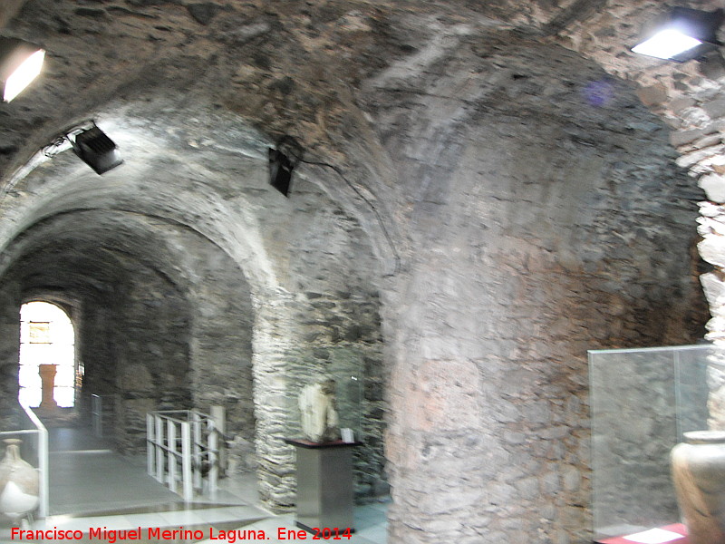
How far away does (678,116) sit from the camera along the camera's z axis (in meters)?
3.41

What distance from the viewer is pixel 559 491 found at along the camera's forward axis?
5055mm

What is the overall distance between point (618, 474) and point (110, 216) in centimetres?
702

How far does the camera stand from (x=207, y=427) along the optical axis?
9.48 metres

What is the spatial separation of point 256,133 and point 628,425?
3348 millimetres

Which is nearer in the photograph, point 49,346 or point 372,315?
point 372,315

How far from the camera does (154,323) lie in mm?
11266

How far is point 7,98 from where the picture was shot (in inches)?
143

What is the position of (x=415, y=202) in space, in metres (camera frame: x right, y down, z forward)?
(0.34, -0.44, 4.93)

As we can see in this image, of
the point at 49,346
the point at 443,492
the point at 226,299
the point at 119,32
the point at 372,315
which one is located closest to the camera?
the point at 119,32

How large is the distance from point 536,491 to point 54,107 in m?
3.70

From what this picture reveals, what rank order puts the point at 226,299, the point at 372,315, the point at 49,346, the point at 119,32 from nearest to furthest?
the point at 119,32 → the point at 372,315 → the point at 226,299 → the point at 49,346

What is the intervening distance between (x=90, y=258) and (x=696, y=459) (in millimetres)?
10437

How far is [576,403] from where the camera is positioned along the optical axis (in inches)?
205

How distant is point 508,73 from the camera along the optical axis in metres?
4.33

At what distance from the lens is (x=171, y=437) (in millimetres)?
9094

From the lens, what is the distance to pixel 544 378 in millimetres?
5062

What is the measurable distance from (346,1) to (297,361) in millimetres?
4305

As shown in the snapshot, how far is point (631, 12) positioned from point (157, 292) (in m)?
8.88

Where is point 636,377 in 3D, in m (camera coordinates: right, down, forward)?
(1.31, 0.50, 3.67)

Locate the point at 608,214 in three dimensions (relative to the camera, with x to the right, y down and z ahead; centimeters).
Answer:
(173, -40, 539)

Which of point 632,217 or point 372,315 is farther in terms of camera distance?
point 372,315

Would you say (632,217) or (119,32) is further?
(632,217)
